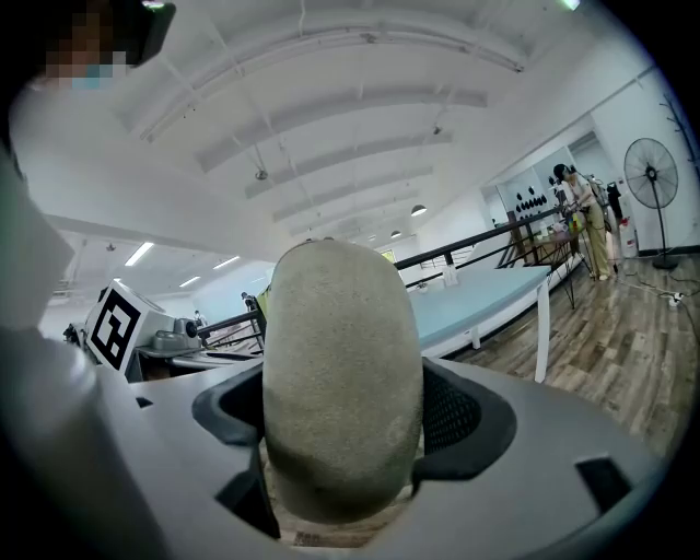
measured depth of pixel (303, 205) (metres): 4.53
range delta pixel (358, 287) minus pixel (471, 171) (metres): -3.25
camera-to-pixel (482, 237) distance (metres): 1.41
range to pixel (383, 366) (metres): 0.08
